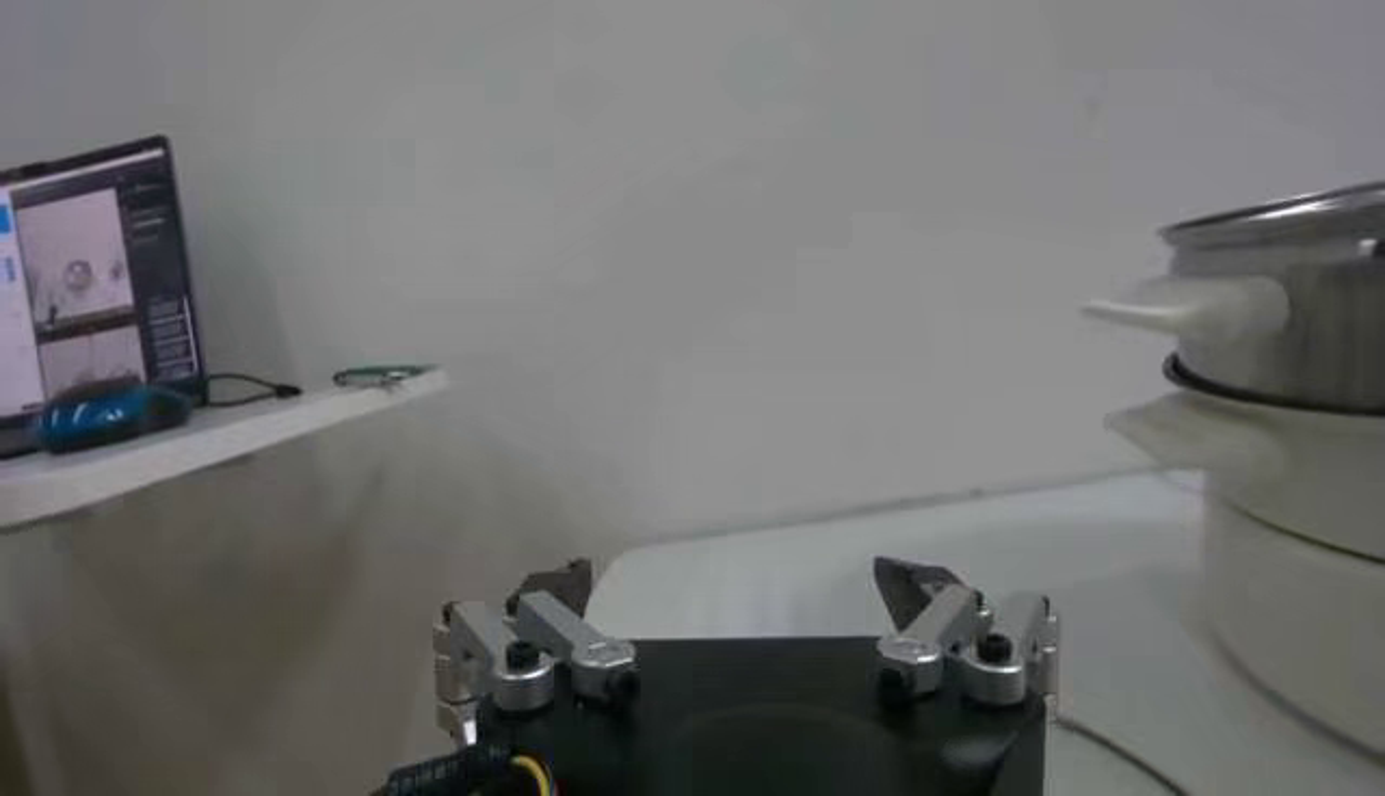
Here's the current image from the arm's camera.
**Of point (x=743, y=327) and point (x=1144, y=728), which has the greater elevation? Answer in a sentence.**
Point (x=743, y=327) is higher.

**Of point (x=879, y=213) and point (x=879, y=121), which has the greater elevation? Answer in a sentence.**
It's point (x=879, y=121).

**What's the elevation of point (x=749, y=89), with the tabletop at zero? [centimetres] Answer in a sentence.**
Its height is 39.6 cm.

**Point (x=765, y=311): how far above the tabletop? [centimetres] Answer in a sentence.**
Its height is 20.0 cm.

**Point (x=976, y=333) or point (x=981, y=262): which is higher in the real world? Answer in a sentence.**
It's point (x=981, y=262).

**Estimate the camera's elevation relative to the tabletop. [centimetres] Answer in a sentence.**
The camera is at 23.7 cm.

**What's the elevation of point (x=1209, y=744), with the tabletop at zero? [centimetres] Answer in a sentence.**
Its height is 0.0 cm.

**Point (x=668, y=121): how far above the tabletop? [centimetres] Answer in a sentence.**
It's 38.5 cm up.

